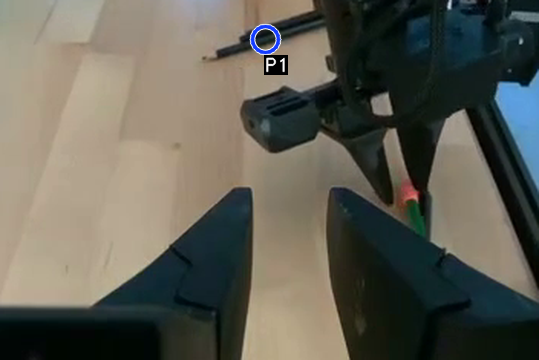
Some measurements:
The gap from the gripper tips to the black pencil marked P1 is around thirty-seven centimetres.
